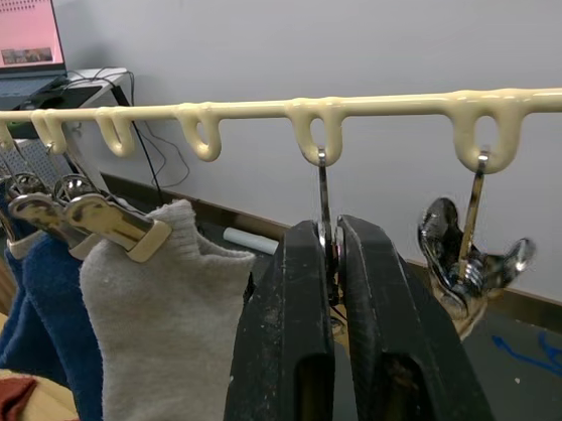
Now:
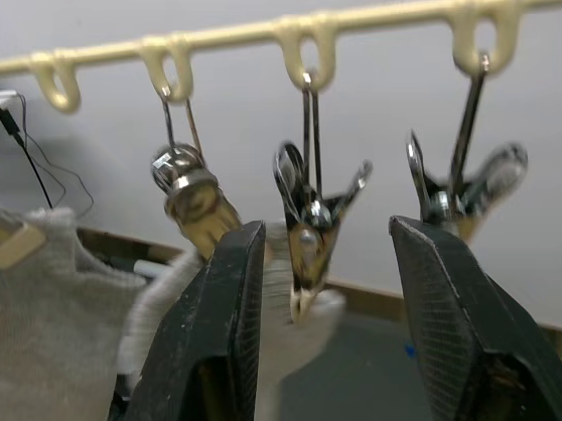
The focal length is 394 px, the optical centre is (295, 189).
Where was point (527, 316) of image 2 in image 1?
on the gripper
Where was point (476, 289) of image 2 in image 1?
on the gripper
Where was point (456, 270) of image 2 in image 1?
on the gripper
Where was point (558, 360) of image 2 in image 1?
on the gripper
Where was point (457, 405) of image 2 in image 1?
on the gripper
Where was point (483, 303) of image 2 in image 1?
on the gripper
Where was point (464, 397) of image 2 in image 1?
on the gripper
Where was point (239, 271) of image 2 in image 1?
on the gripper
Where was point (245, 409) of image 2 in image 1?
on the gripper
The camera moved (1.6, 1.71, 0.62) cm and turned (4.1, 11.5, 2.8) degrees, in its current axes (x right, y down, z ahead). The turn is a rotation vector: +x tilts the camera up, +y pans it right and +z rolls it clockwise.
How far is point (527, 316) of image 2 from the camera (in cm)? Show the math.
Match in image 1: it moves with the camera, so can't triangulate
Estimated depth: about 6.6 cm
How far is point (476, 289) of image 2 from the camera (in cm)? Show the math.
Match in image 1: it moves with the camera, so can't triangulate
Estimated depth: about 6.9 cm
